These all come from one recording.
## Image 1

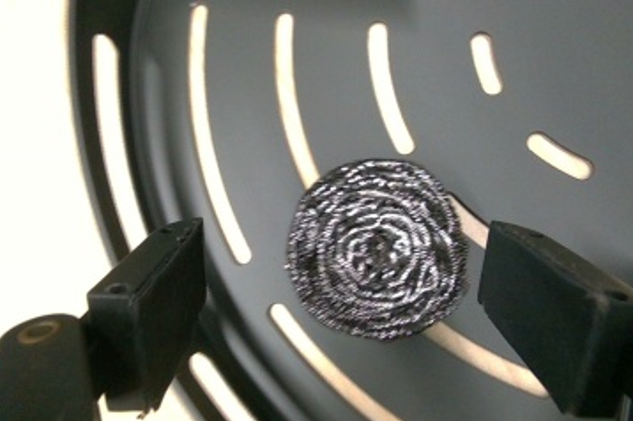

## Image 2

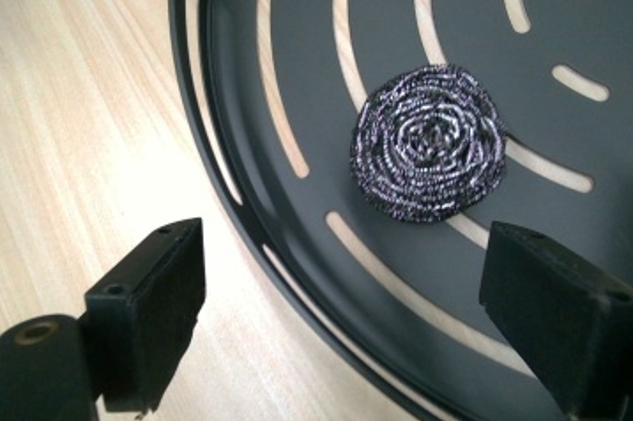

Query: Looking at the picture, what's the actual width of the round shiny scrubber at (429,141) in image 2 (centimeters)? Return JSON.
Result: {"result_cm": 5.8}
